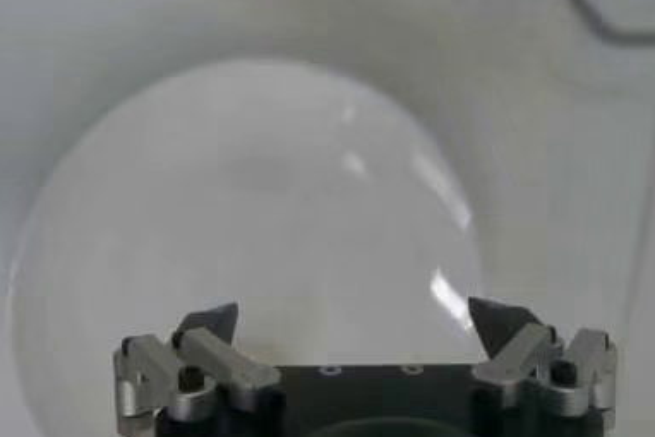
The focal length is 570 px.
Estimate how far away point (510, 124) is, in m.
0.453
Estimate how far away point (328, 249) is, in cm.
40.3
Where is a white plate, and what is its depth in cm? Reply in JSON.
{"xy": [256, 189], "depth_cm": 38.4}
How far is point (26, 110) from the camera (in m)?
0.342
